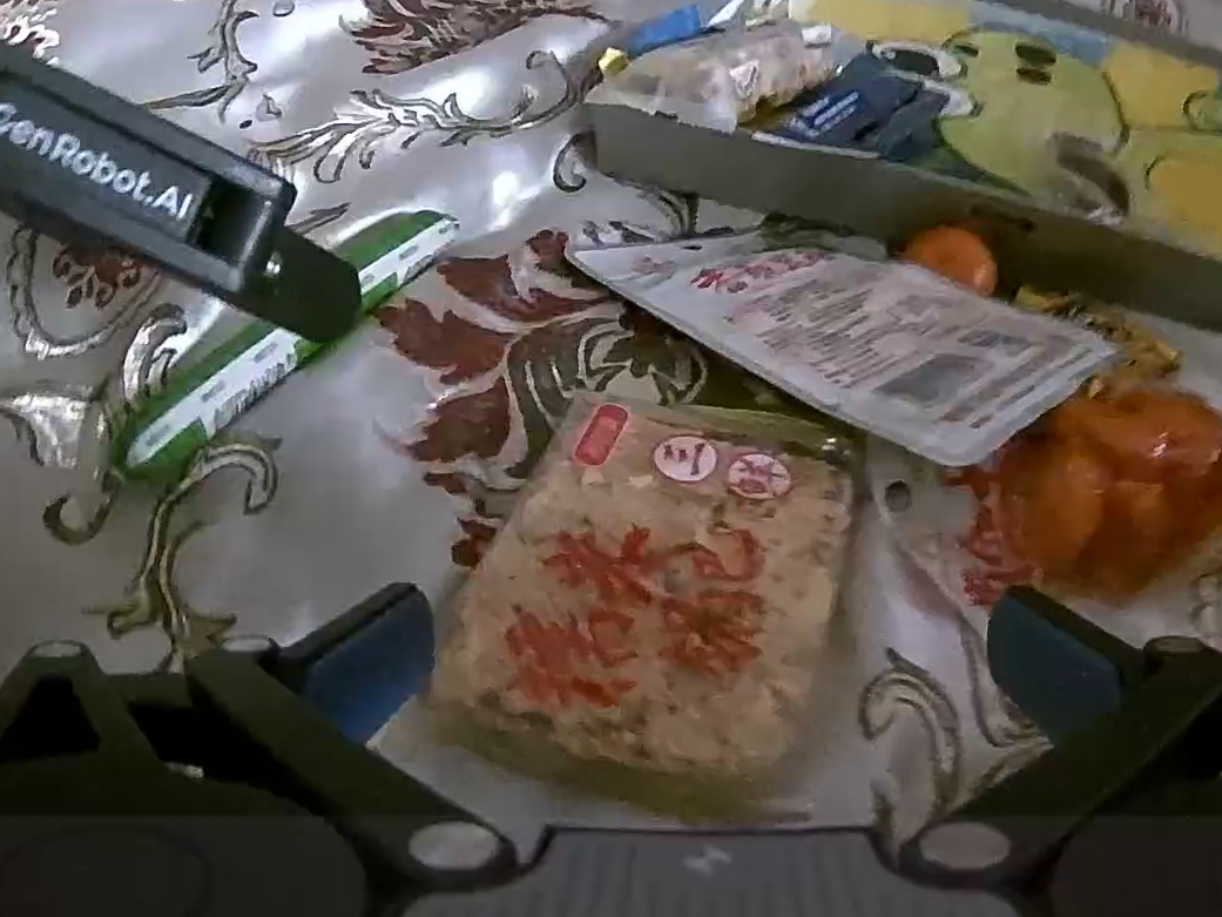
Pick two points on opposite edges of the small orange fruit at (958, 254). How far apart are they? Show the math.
Physical size ≈ 3.2 cm
Edges: (914, 235), (997, 272)
Size in pixels = √((997 − 914)² + (272 − 235)²) = 91 px
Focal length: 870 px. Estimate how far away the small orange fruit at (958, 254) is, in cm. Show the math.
Distance from the camera = focal length × physical size / size in pixels = 870 × 3.2 / 91 = 30.6 cm
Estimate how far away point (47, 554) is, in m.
0.17
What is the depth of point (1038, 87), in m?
0.43
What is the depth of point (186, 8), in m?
0.33
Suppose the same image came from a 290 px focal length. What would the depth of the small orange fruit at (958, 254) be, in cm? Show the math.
Distance from the camera = focal length × physical size / size in pixels = 290 × 3.2 / 91 = 10.2 cm
